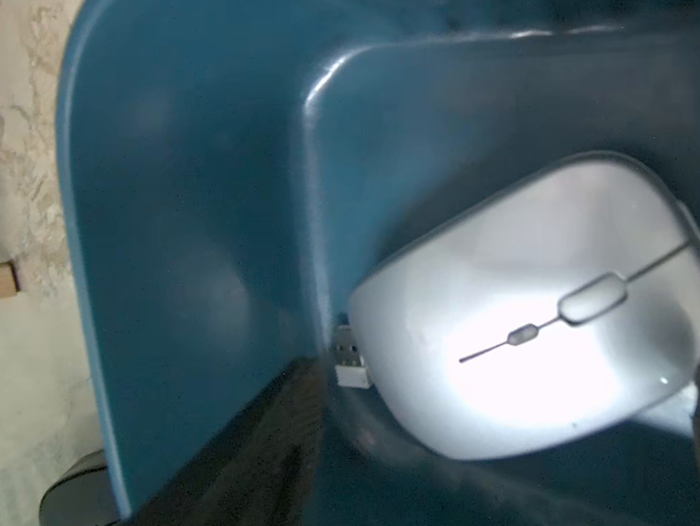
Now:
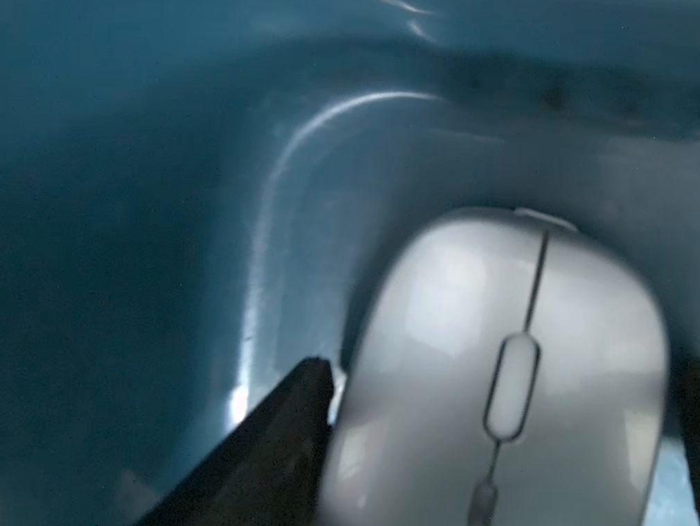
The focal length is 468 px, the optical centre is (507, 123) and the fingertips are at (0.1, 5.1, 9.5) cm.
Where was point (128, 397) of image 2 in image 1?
[256, 256]
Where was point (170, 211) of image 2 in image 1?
[255, 141]
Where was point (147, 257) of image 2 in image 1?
[249, 169]
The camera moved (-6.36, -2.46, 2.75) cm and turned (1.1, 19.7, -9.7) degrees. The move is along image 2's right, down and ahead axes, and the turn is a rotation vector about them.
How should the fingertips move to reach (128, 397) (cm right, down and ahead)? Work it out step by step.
In image 1: (256, 256)
Lens distortion: small
With the camera's turn undone = (256, 256) rotated by (-1.1, -19.7, 9.7) degrees = (-43, 235)
Parallax in x = -43 − 128 = -171 px
Pixels from centre = -43 − 507 = -550 px
Depth = (focal length × move right − pixels from centre × move ahead) / parallax = (468 × (-6.36) − (-550) × 2.75) / (-171) = (-2976.48 − (-1512.5)) / (-171) = -1463.98 / (-171) = 8.6 cm
Right of the camera ≈ -7.0 cm
Down from the camera ≈ 4.7 cm
Offset = (right, down, depth) − fingertips = (-7.0, 4.7, 8.6) − (0.1, 5.1, 9.5) = (-7.1, -0.4, -0.9) cm
Between the fingers? no
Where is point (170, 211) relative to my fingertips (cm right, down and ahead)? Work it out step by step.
In image 1: (255, 141)
Lens distortion: small
With the camera's turn undone = (255, 141) rotated by (-1.1, -19.7, 9.7) degrees = (-12, 84)
Parallax in x = -12 − 170 = -182 px
Pixels from centre = -12 − 507 = -519 px
Depth = (focal length × move right − pixels from centre × move ahead) / parallax = (468 × (-6.36) − (-519) × 2.75) / (-182) = (-2976.48 − (-1427.25)) / (-182) = -1549.23 / (-182) = 8.5 cm
Right of the camera = (x − centre x) × depth / focal length = (170 − 507) × 8.5 / 468 = -6.1 cm
Down from the camera = (y − centre y) × depth / focal length = (211 − 123) × 8.5 / 468 = 1.6 cm
Offset = (right, down, depth) − fingertips = (-6.1, 1.6, 8.5) − (0.1, 5.1, 9.5) = (-6.2, -3.5, -1.0) cm
Between the fingers? no
